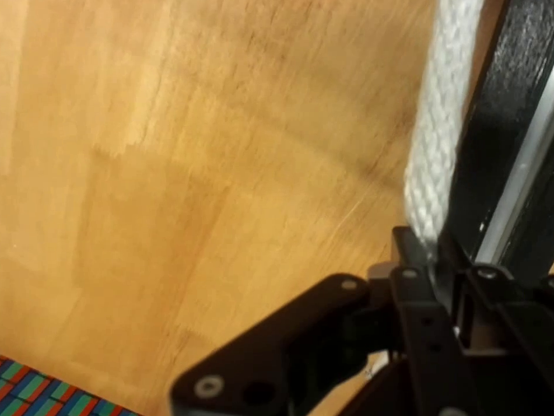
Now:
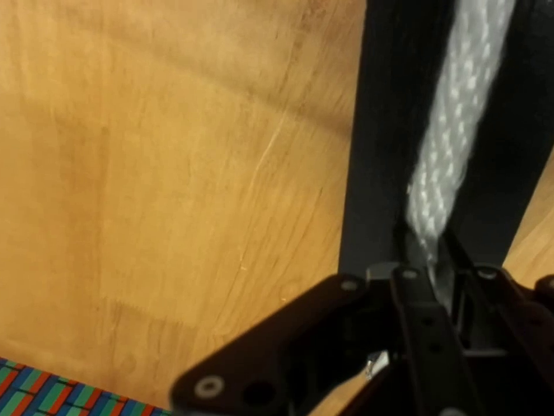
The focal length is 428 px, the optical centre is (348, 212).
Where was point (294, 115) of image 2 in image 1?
[376, 189]
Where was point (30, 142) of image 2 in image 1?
[163, 192]
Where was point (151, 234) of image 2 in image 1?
[237, 272]
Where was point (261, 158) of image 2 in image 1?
[343, 219]
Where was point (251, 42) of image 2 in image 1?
[355, 138]
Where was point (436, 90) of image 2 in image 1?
[498, 186]
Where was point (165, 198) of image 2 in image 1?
[258, 243]
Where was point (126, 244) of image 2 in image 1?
[213, 279]
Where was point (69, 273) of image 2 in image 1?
[153, 301]
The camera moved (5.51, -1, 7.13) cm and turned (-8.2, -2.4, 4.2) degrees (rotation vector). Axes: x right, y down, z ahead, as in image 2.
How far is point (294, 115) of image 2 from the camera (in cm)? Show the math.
Same point in image 1: (376, 189)
Lens distortion: small
Without the rotation = (376, 189) rotated by (8.2, 2.4, -4.2) degrees = (391, 124)
Disparity in x = 391 - 294 = 97 px
Pixels from centre = 391 - 348 = 43 px
Depth = (focal length × move right - pixels from centre × move ahead) / disparity = (428 × 5.51 - 43 × 7.13) / 97 = (2358.28 - 306.59) / 97 = 2051.69 / 97 = 21.2 cm
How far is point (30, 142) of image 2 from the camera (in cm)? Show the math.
Same point in image 1: (163, 192)
Lens distortion: small
Without the rotation = (163, 192) rotated by (8.2, 2.4, -4.2) degrees = (178, 144)
Disparity in x = 178 - 30 = 148 px
Pixels from centre = 178 - 348 = -170 px
Depth = (focal length × move right - pixels from centre × move ahead) / disparity = (428 × 5.51 - (-170) × 7.13) / 148 = (2358.28 - (-1212.1)) / 148 = 3570.38 / 148 = 24.1 cm
